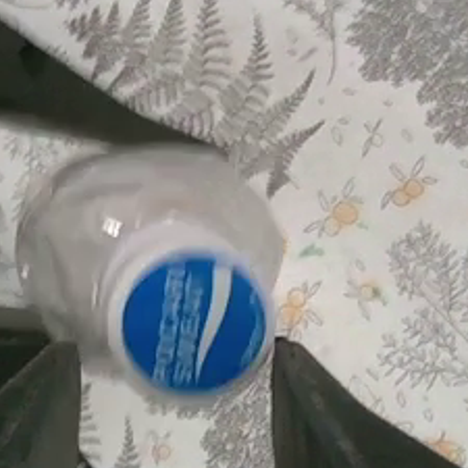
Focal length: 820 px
In the image, does the blue label near column 194, row 317 appear up or down from the bottle near column 148, row 246? Down
what sideways direction should the bottle near column 148, row 246 move in to be centred in the image horizontally? Right
From what you can see, is the blue label near column 194, row 317 too wide to fit between fingers opened to 0.01 m? Yes or no? Yes
